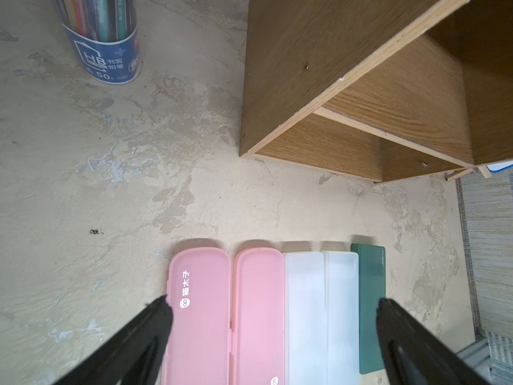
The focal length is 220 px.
Would the gripper have to move left or right to meet the dark green case at pixel (x=372, y=270)?
Answer: My answer: right.
How far does the TCP still need to travel forward to reach the level of the pink case at pixel (x=197, y=363), in centimetres?
Answer: 7.4 cm in the pointing direction.
How far do the fingertips need to slide left or right to match up with the pink case at pixel (x=197, y=363), in centimetres?
Answer: Close to 9.3 cm to the left.
